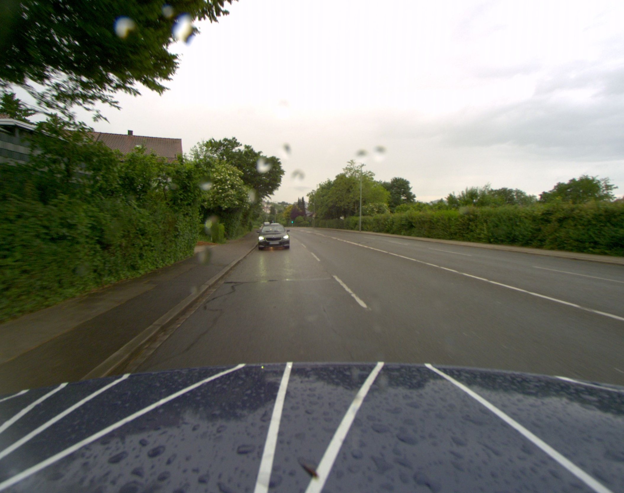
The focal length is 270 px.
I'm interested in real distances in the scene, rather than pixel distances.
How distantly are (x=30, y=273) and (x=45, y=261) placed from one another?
0.27 meters

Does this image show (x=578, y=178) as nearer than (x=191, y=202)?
No

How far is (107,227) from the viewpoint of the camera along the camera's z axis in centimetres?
576

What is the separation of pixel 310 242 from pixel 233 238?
7252mm

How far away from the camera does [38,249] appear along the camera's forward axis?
4.26 m

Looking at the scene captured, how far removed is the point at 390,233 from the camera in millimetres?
29278

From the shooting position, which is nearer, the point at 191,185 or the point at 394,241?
the point at 191,185

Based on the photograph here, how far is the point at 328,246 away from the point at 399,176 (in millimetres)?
65495

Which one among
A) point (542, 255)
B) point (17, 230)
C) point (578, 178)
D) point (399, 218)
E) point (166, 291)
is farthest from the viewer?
point (578, 178)

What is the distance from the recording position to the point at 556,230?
563 inches

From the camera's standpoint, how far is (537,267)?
925cm

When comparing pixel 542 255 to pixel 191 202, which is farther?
pixel 542 255

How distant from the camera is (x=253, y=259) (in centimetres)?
1254

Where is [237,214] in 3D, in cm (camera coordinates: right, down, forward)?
(-619, -267, 2143)

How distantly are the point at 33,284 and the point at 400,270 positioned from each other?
8342mm

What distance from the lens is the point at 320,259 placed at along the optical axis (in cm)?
1124

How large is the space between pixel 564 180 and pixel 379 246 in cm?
8631

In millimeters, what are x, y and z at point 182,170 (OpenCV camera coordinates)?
(-4560, -2646, 8919)

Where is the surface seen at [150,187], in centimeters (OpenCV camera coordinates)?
(-615, -220, 957)

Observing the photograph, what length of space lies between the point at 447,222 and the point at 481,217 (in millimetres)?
2976

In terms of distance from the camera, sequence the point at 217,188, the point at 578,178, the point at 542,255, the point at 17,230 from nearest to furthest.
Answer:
the point at 17,230, the point at 542,255, the point at 217,188, the point at 578,178

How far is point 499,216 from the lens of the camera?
1782 centimetres

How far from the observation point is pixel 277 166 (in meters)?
28.6
